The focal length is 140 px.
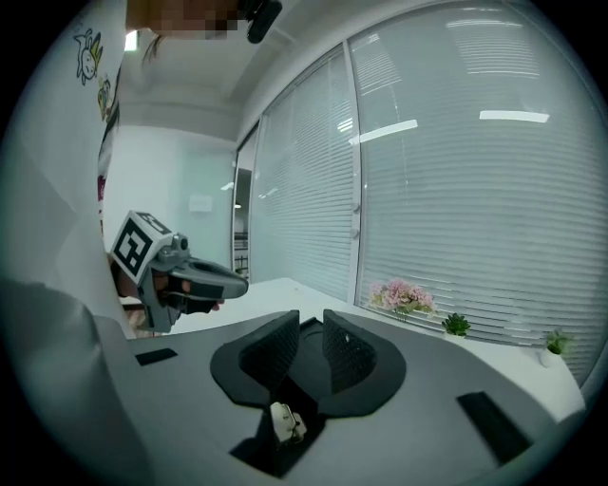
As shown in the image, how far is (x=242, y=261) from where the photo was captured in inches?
84.88

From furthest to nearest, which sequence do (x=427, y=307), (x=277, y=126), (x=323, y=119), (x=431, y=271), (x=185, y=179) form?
(x=185, y=179), (x=277, y=126), (x=323, y=119), (x=431, y=271), (x=427, y=307)

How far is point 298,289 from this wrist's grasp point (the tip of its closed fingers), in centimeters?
56.4

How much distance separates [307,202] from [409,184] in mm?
470

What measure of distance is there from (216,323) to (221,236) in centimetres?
181.1

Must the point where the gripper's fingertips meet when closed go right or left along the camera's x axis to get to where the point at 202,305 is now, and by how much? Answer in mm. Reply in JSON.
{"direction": "left", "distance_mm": 159}

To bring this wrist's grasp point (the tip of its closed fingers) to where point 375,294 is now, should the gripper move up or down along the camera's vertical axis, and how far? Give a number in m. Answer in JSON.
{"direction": "down", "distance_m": 0.108}

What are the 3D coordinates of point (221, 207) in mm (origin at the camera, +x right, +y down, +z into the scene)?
(-1218, -468, 1831)

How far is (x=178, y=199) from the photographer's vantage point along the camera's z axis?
1.447 m

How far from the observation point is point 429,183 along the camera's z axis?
32.9cm

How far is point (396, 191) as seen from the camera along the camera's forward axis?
16.04 inches

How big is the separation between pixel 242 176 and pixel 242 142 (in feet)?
1.668

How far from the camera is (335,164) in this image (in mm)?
582

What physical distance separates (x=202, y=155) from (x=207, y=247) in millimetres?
1318

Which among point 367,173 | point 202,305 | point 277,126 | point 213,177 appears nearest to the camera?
point 202,305

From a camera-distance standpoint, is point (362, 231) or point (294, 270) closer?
point (362, 231)

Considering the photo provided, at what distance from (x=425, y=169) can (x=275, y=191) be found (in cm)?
86.8

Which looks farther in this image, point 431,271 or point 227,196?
point 227,196

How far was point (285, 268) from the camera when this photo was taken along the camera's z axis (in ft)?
2.828

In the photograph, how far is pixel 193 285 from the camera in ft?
0.480

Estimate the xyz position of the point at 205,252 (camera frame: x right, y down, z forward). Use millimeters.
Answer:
(-1409, 175, 1735)

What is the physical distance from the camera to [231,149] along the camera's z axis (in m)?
1.836

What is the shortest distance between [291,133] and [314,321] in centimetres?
107.5

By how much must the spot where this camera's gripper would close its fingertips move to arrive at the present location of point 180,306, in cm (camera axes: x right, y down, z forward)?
(-18.7, 4.8, 5.9)

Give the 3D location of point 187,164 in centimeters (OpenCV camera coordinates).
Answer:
(-163.1, -103.0, 147.4)

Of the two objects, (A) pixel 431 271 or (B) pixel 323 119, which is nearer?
(A) pixel 431 271

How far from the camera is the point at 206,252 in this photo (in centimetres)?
174.2
